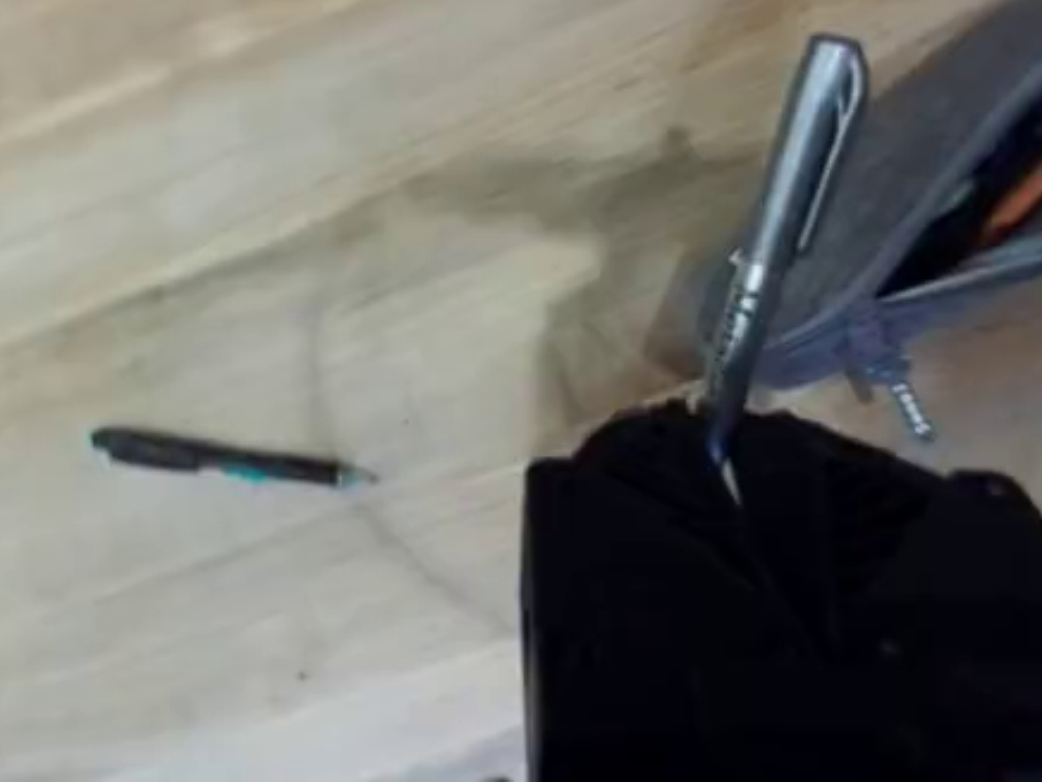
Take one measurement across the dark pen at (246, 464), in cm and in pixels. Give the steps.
True span ≈ 14.0 cm
Opposite edges: (91, 440), (362, 482)
Apparent span = sqrt((362 - 91)^2 + (482 - 440)^2) = 274 px
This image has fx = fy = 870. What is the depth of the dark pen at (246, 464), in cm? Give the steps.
Distance from the camera = focal length * true span / apparent span = 870 * 14.0 / 274 = 44.5 cm
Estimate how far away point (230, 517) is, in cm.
45.0
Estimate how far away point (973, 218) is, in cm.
38.0
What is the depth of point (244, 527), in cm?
45.0
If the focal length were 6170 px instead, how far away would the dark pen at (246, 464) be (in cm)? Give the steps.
Distance from the camera = focal length * true span / apparent span = 6170 * 14.0 / 274 = 315.3 cm
